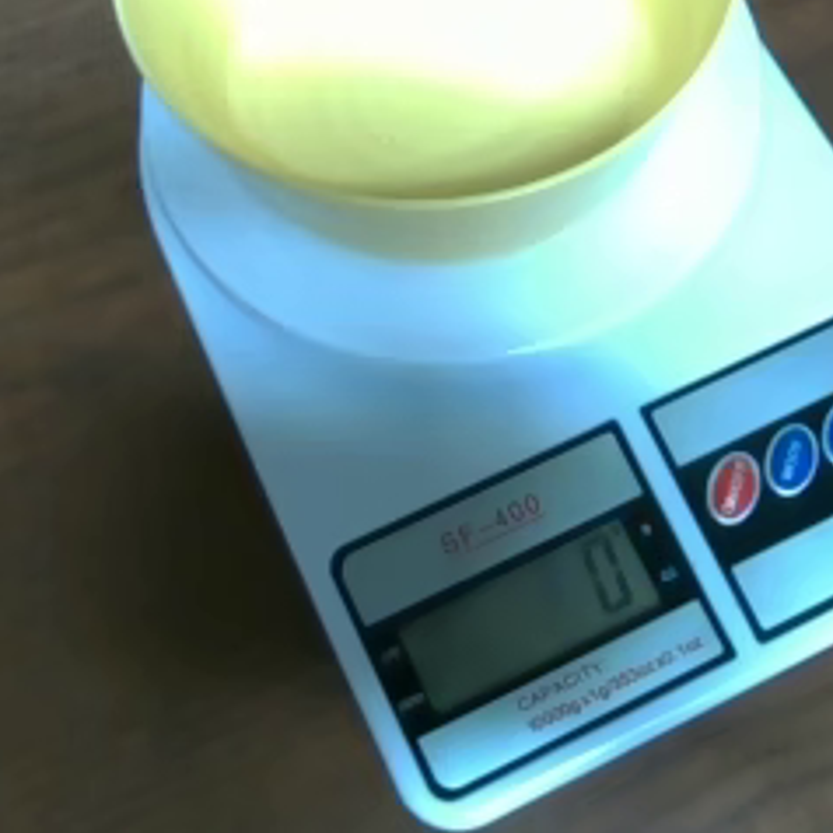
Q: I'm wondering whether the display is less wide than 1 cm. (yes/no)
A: no
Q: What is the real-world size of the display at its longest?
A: 5.2 cm
